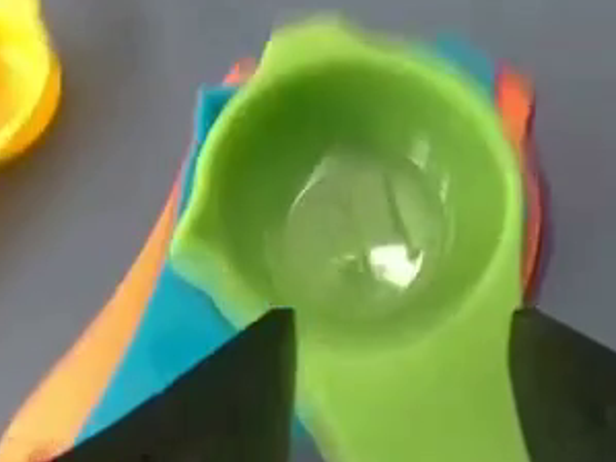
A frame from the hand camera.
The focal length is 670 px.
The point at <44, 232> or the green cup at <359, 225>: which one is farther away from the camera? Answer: The point at <44, 232>
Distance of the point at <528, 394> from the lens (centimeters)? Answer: 9.5 centimetres
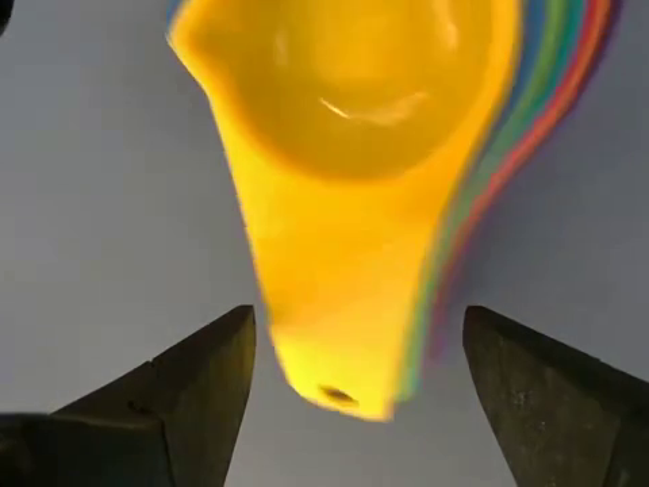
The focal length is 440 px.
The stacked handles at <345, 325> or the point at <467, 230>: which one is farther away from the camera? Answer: The point at <467, 230>
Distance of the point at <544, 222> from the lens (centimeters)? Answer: 13.5 centimetres
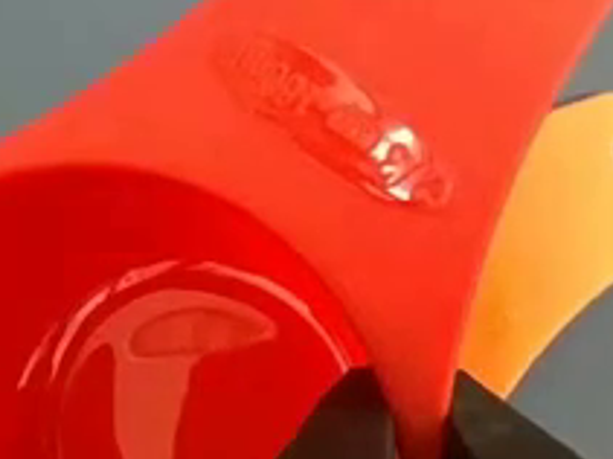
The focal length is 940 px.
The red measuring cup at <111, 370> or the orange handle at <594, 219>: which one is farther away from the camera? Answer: The orange handle
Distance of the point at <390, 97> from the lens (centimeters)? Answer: 11.4 centimetres
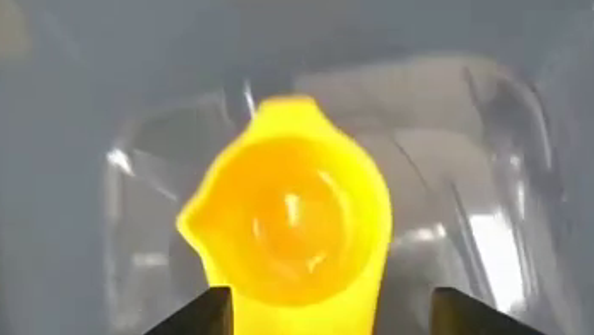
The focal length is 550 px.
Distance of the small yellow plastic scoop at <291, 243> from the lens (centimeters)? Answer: 16.9 centimetres
